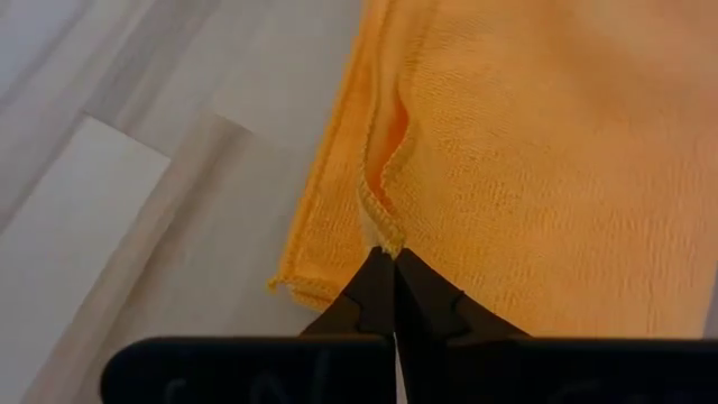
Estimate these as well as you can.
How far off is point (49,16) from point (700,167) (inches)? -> roughly 10.4 inches
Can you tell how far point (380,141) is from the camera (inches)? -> roughly 5.4 inches
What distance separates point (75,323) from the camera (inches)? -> roughly 5.0 inches
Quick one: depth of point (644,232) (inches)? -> roughly 5.3 inches
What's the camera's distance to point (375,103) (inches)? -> roughly 5.5 inches
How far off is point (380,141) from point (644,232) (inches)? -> roughly 4.2 inches
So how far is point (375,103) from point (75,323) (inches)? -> roughly 5.3 inches
